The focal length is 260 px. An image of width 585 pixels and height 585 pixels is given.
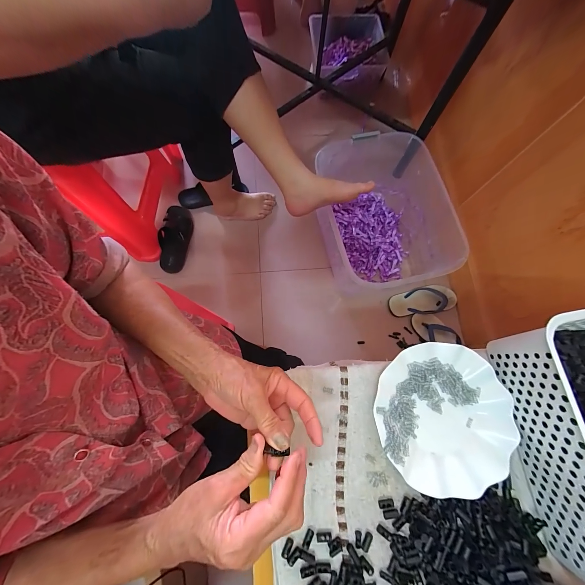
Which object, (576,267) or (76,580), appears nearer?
(76,580)

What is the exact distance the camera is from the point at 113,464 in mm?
259

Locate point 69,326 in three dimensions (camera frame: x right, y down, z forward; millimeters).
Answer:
(-185, 28, 215)

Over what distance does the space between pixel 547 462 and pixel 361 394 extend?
21.9cm

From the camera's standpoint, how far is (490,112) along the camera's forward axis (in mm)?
696

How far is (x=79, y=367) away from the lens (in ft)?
0.784

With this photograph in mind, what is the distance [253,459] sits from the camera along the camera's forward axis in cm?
25.0

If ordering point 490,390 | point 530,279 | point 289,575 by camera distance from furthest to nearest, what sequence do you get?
point 530,279 > point 490,390 > point 289,575

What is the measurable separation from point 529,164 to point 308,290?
672 millimetres

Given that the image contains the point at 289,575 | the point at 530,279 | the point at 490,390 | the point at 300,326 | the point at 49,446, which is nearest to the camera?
the point at 49,446

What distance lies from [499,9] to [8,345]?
97.4cm

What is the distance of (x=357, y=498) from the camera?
1.088 feet

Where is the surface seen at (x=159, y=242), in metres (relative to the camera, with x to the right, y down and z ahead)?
(-0.451, -0.168, 0.876)

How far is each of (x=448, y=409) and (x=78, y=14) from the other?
0.655 meters

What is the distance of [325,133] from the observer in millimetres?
1079

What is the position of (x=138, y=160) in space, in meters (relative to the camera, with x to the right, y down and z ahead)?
(-0.677, -0.582, 1.141)

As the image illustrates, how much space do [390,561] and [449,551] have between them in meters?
0.070

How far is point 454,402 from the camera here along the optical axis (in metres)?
0.362

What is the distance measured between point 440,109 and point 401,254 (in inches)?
17.31

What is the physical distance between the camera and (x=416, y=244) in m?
0.955

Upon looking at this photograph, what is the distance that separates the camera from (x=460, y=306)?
895 mm

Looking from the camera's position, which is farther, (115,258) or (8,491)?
(115,258)

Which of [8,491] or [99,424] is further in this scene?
[99,424]
